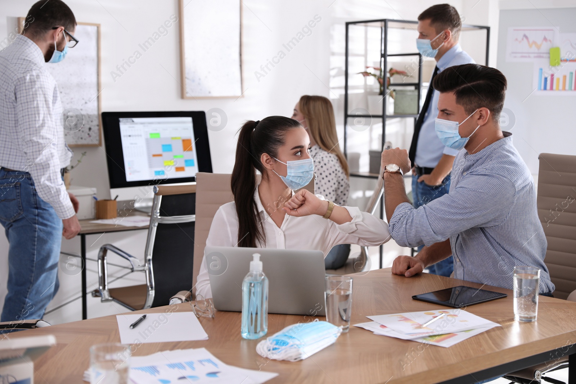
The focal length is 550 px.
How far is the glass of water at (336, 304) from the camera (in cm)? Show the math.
Opposite edges: (344, 275), (343, 332)
Actual size ≈ 13.4 cm
Size in pixels = √((344 - 343)² + (332 - 275)²) = 57 px
Distance = focal length · actual size / size in pixels = 550 · 13.4 / 57 = 129.3 cm
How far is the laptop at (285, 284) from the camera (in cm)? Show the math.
Opposite edges: (208, 278), (325, 284)
Actual size ≈ 29.0 cm
Size in pixels = √((325 - 208)² + (284 - 278)²) = 117 px
Distance = focal length · actual size / size in pixels = 550 · 29.0 / 117 = 136.3 cm
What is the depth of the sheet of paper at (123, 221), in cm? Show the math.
Opposite edges: (89, 221), (149, 220)
Actual size ≈ 32.8 cm
Size in pixels = √((149 - 89)² + (221 - 220)²) = 60 px
Distance = focal length · actual size / size in pixels = 550 · 32.8 / 60 = 300.7 cm
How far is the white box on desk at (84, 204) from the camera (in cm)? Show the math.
Opposite edges: (82, 186), (82, 219)
Actual size ≈ 18.7 cm
Size in pixels = 219 - 186 = 33 px
Distance = focal length · actual size / size in pixels = 550 · 18.7 / 33 = 311.7 cm
